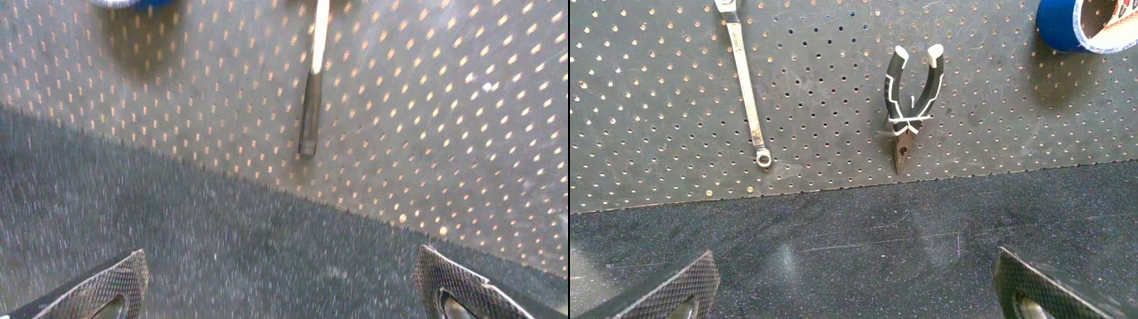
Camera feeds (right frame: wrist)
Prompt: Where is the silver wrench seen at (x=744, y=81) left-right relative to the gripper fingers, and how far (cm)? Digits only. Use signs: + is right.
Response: -12.6

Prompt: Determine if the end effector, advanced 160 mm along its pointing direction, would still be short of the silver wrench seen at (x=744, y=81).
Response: yes

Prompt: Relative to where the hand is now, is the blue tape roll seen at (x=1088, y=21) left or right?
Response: right

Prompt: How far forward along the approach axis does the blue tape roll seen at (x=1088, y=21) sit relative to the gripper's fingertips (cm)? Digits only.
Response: 29.1

